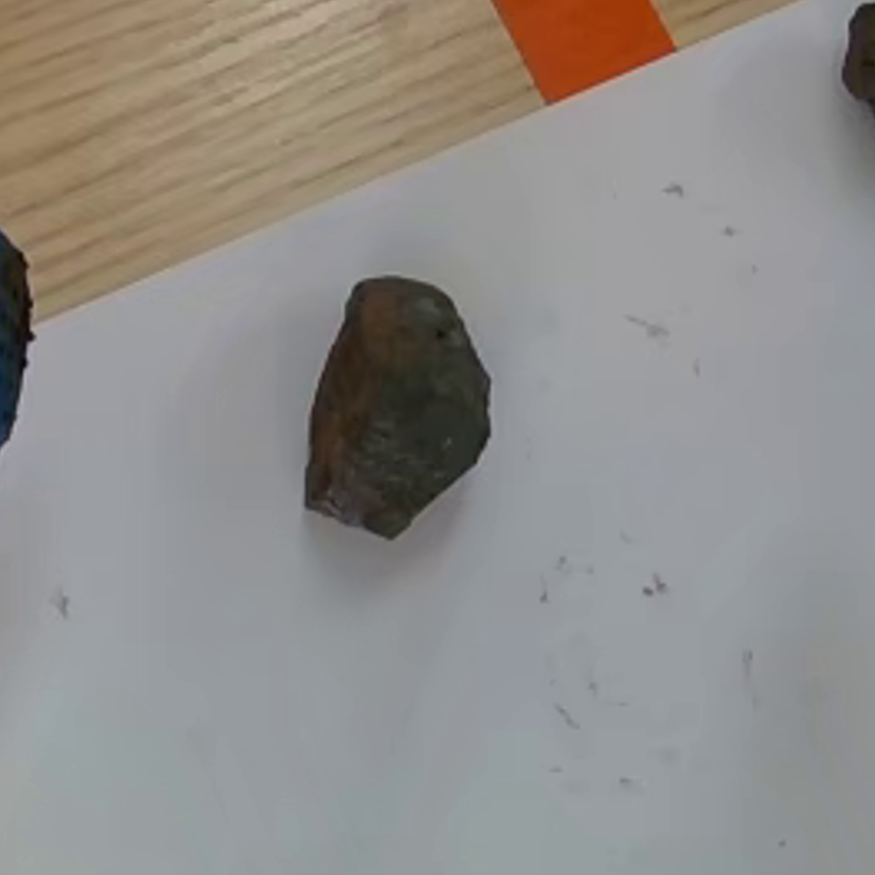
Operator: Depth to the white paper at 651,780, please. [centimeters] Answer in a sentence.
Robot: The white paper at 651,780 appears at a camera distance of 14.7 centimeters.
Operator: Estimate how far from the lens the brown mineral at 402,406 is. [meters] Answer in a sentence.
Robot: Measured from the camera, the brown mineral at 402,406 is 0.132 meters away.
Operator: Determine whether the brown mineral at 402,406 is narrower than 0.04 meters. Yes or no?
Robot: Yes.
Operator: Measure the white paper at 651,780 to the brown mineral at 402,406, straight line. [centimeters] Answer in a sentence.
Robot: From the white paper at 651,780 to the brown mineral at 402,406 it is 5.4 centimeters.
